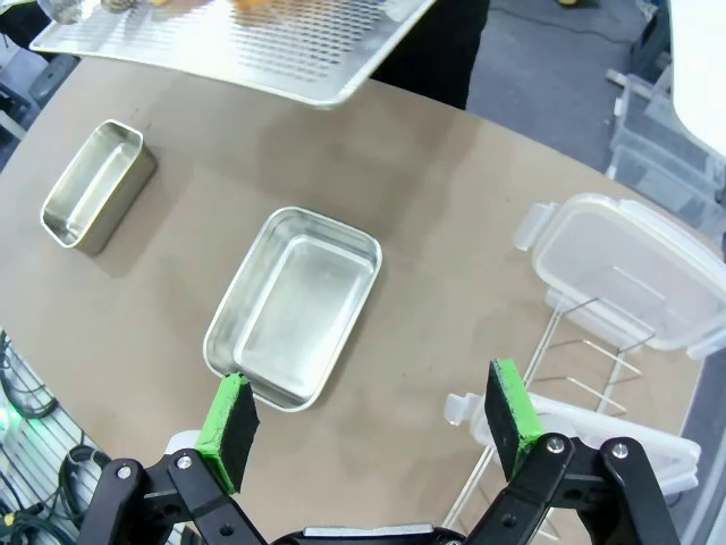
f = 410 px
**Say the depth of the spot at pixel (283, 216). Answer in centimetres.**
42.5 cm

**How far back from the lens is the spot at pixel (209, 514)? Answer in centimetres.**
7.2 cm

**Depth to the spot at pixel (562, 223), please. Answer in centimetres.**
30.9 cm

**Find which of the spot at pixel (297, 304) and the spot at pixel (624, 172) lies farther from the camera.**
The spot at pixel (624, 172)

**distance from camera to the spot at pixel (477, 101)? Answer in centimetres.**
149.6 cm

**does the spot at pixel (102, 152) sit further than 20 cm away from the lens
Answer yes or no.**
Yes

